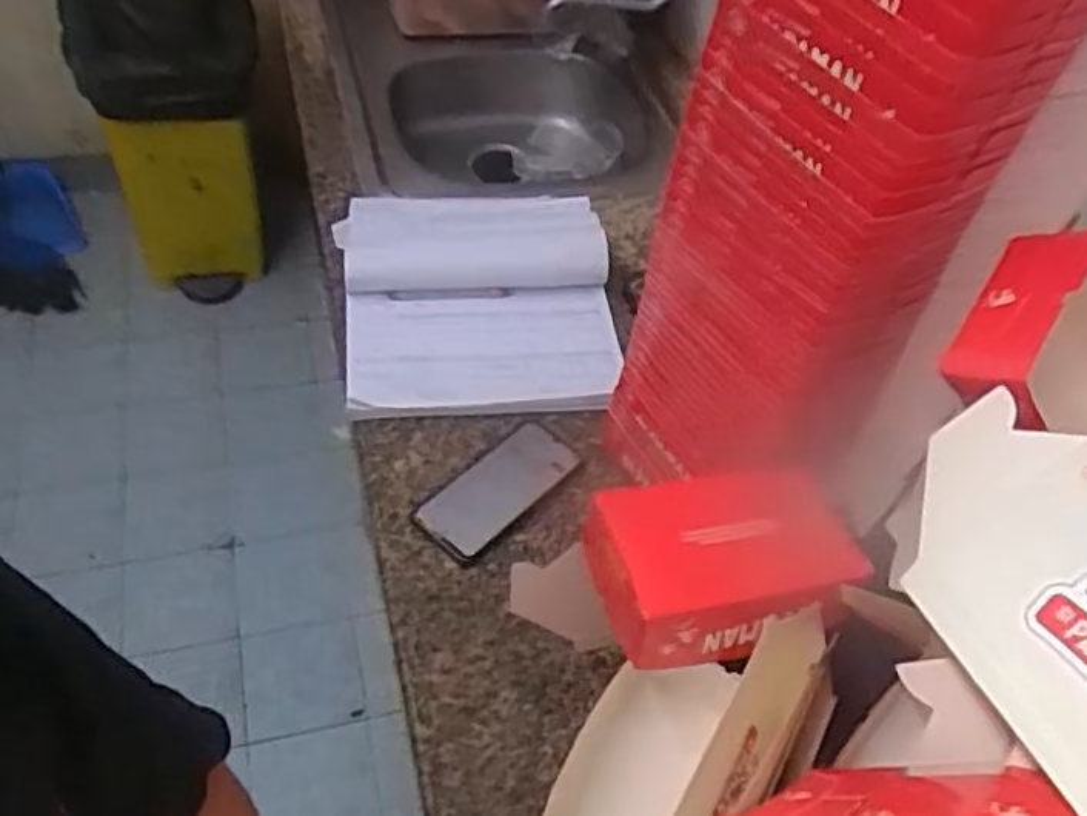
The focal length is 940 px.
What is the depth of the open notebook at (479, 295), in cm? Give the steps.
Endpoints: (345, 308), (610, 308)
Real size ≈ 31.0 cm
Size in pixels = 610 - 345 = 265 px
Distance from the camera = focal length × real size / size in pixels = 940 × 31.0 / 265 = 110.0 cm
